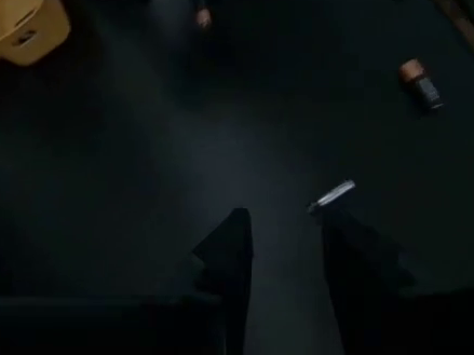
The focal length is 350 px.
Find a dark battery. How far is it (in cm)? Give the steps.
Location: (417, 80)
Edge pixels: (406, 63), (435, 109)
Span in pixels = sqrt((435 - 406)^2 + (109 - 63)^2) = 54 px
Real span ≈ 4.9 cm
Depth = focal length * real span / span in pixels = 350 * 4.9 / 54 = 31.8 cm
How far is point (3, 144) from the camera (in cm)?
42.4
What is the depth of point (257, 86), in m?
0.360
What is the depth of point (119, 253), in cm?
34.7
